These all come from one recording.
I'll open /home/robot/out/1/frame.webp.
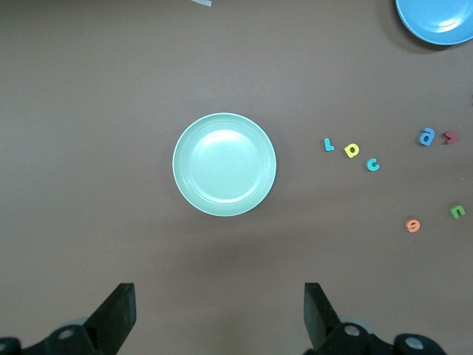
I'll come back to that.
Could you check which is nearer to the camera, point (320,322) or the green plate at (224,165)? Closer: point (320,322)
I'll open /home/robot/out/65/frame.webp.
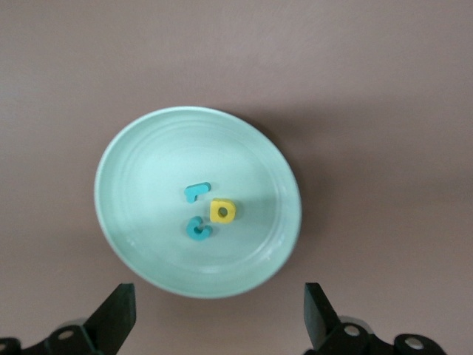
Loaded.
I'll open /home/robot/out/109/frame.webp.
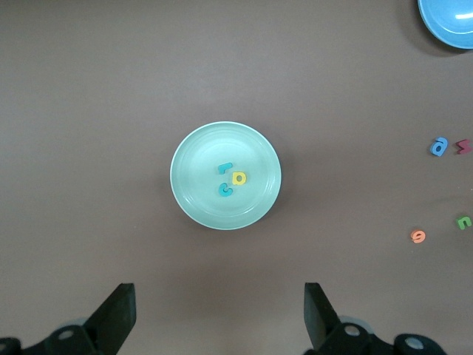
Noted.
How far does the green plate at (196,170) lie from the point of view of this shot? 0.523m, roughly.
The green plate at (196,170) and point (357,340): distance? About 0.446m, straight-line.
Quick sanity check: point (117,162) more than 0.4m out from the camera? Yes.
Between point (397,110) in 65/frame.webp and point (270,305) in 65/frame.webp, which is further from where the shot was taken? Point (270,305) in 65/frame.webp sits farther back.
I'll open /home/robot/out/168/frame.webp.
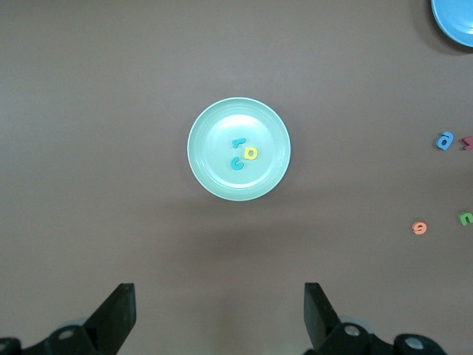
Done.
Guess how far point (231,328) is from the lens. About 0.641m.
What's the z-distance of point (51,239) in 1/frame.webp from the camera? I'd estimate 0.588m.
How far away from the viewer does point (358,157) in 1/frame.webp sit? It's 0.569m away.
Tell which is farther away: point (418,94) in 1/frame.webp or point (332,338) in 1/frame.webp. Point (418,94) in 1/frame.webp, by depth.
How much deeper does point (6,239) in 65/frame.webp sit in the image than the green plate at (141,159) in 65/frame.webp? By about 0.059m.
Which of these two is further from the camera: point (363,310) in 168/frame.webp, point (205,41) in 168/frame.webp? point (363,310) in 168/frame.webp
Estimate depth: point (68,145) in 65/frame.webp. Roughly 0.287m from the viewpoint.
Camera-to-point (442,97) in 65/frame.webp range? The camera is 0.243m from point (442,97) in 65/frame.webp.
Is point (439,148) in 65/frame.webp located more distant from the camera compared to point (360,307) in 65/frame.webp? No.
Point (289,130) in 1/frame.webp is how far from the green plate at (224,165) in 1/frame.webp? That's roughly 0.145m.
